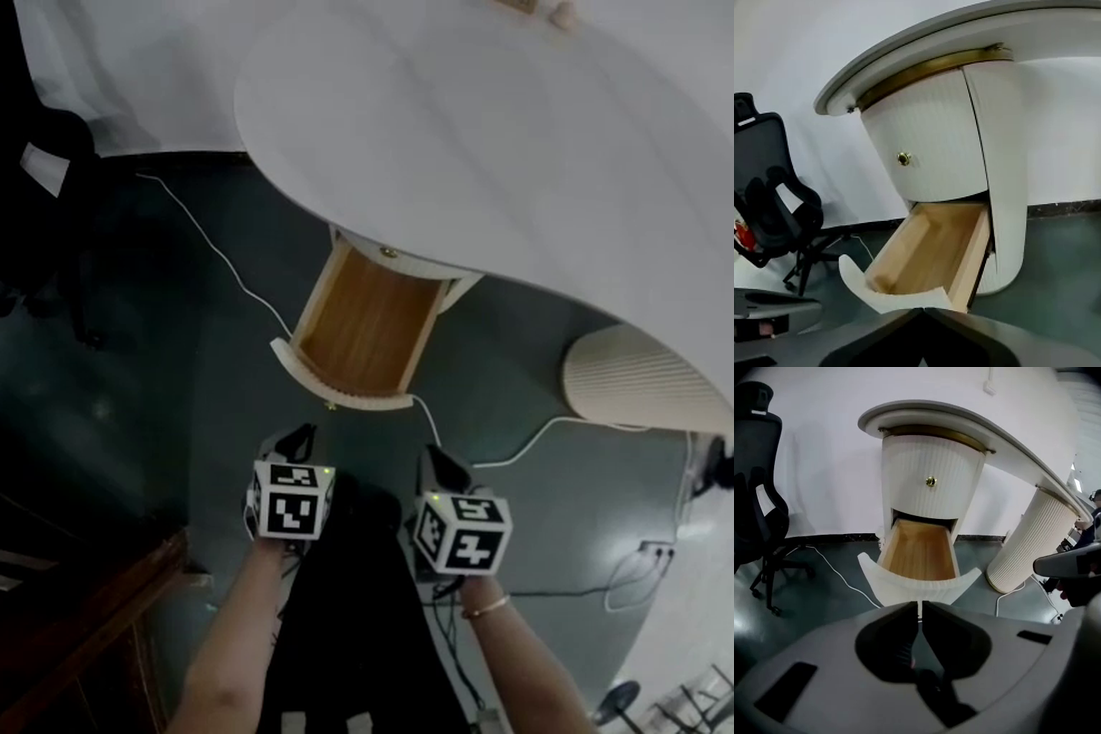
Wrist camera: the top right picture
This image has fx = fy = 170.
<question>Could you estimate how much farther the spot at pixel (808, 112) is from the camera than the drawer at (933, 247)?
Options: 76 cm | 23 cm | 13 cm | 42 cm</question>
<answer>42 cm</answer>
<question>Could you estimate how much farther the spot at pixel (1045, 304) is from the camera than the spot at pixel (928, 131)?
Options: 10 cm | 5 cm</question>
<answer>10 cm</answer>
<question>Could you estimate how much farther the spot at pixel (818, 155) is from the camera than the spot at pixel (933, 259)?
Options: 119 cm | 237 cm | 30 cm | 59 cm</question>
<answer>59 cm</answer>
